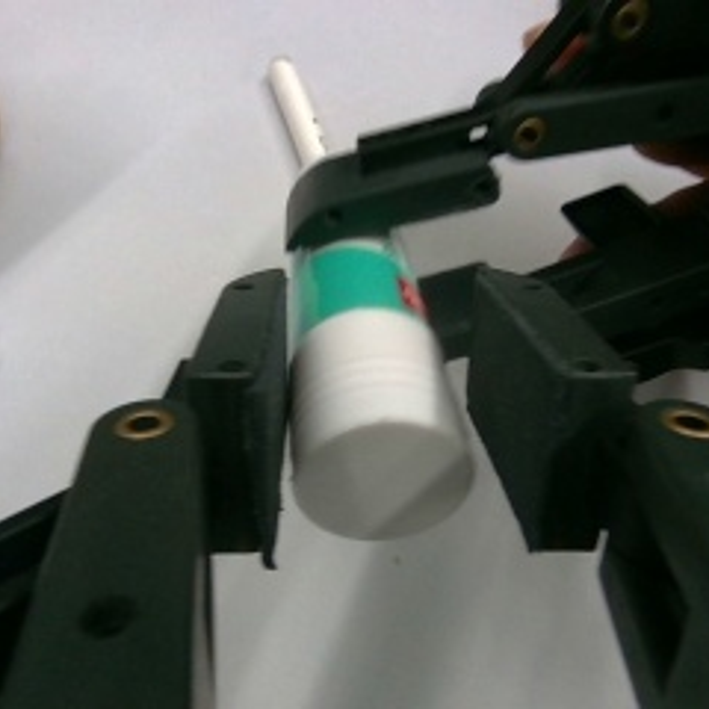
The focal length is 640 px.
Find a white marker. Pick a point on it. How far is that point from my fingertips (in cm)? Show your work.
Where the fingertips would meet: at (393, 366), depth: about 11.2 cm
White marker: at (382, 462), depth: about 7.8 cm
Forward = object depth - fingertip depth = 7.8 - 11.2 = -3.4 cm
Right of the fingertips: about -0.4 cm
Down from the fingertips: about 1.1 cm
Total distance = sqrt(forward^2 + right^2 + down^2) = sqrt((-3.4)^2 + (-0.4)^2 + 1.1^2) = 3.6 cm
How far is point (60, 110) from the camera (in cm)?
24.0
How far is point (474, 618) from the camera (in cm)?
15.6
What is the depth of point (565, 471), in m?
0.070
